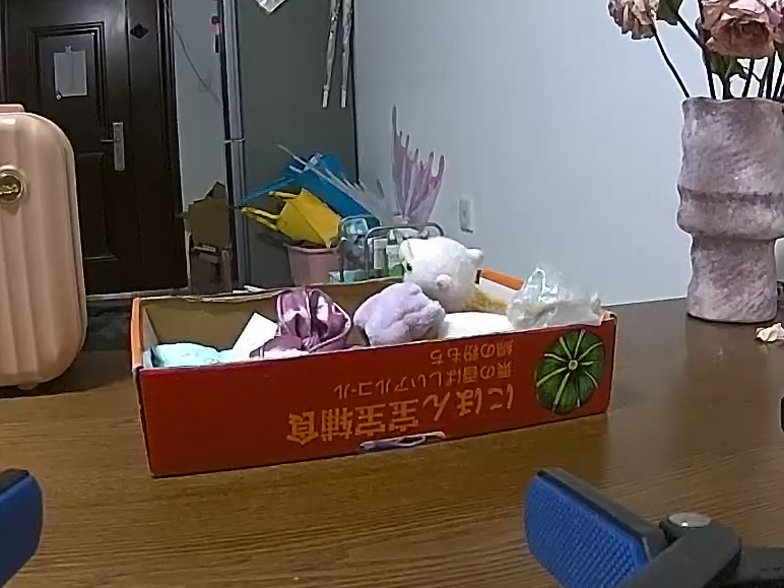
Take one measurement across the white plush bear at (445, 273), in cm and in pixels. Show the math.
Physical size ~ 5.6 cm
Endpoints: (403, 265), (475, 280)
Size in pixels = sqrt((475 - 403)**2 + (280 - 265)**2) = 74 px
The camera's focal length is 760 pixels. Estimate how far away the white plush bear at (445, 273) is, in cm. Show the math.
Distance = focal length * physical size / size in pixels = 760 * 5.6 / 74 = 57.5 cm
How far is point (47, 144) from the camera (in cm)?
59.4
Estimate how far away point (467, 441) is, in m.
0.486
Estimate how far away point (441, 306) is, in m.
0.522
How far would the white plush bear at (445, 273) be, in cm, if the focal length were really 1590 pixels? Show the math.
Distance = focal length * physical size / size in pixels = 1590 * 5.6 / 74 = 120.3 cm
